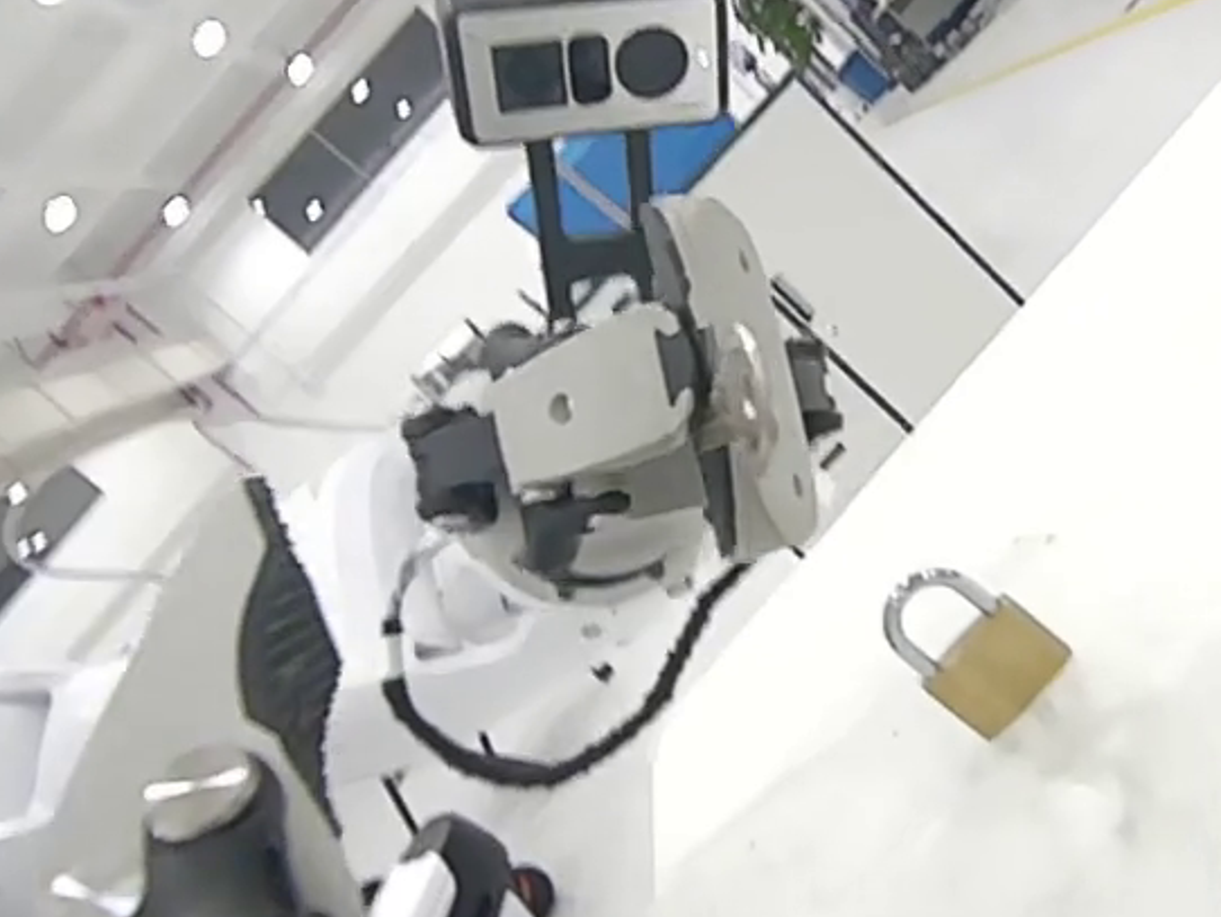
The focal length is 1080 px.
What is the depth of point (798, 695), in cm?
55.6
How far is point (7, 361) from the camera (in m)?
6.401
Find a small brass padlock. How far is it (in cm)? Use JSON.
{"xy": [1003, 659], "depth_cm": 37.7}
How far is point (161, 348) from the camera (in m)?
6.708
